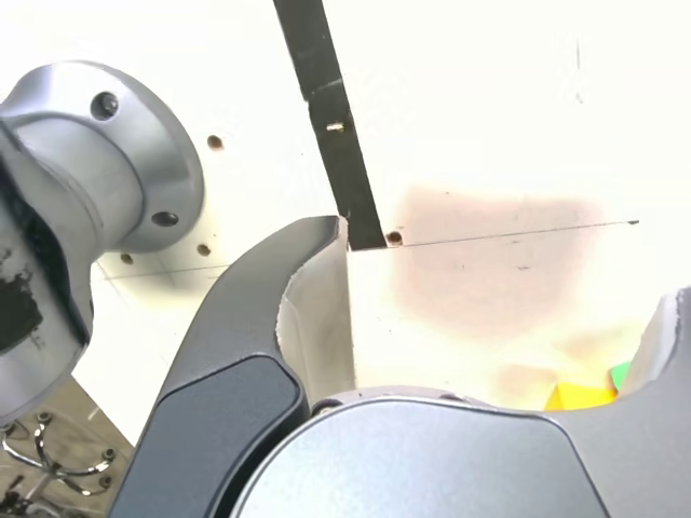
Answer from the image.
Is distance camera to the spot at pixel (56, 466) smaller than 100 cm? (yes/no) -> No
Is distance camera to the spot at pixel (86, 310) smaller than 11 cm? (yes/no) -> No
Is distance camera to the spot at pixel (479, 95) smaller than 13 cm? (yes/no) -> No
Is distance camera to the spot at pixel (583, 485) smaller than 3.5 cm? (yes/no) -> No
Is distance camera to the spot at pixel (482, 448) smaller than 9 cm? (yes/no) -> Yes
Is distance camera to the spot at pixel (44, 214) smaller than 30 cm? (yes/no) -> Yes
